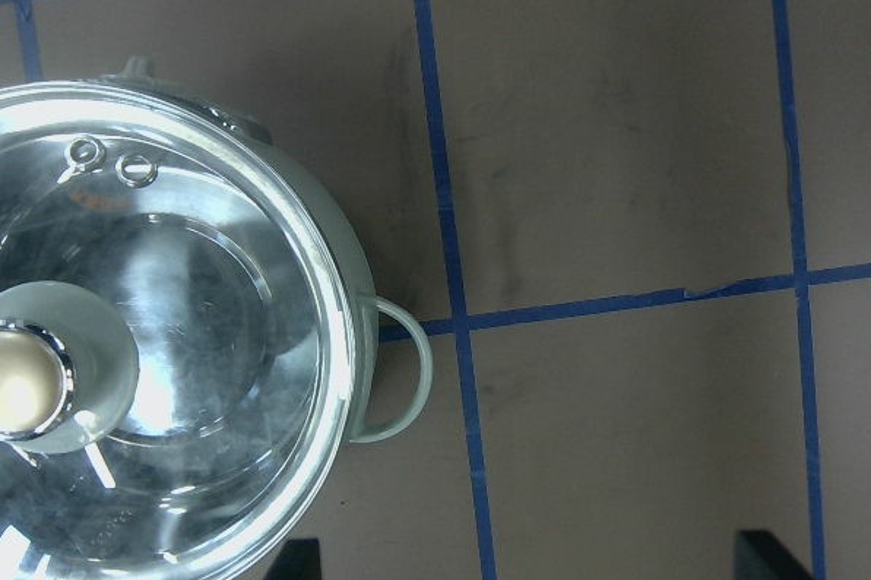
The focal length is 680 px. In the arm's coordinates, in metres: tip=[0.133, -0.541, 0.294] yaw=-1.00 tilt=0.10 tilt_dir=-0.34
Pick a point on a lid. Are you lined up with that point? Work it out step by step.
Lid: pixel (221, 314)
Where the gripper would land: (456, 374)
Gap right in the picture ≈ -0.126 m
Gap up in the picture ≈ 0.048 m
Picture right, in the arm's axes = (cos(yaw), sin(yaw)) = (cos(-1.00), sin(-1.00)) = (0.540, -0.841)
Picture up, in the arm's axes = (-sin(yaw), cos(yaw)) = (0.841, 0.540)
Move = gap right × picture right + gap up × picture up = -0.126 × (0.540, -0.841) + 0.048 × (0.841, 0.540) = (-0.028, 0.132) m
Target = tip + move = (0.133, -0.541) + (-0.028, 0.132) = (0.105, -0.409) m
Length of the move = √((-0.028)² + 0.132²) = 0.135 m
Lined up (within 0.02 m)? 0.135 ≥ 0.02, so no
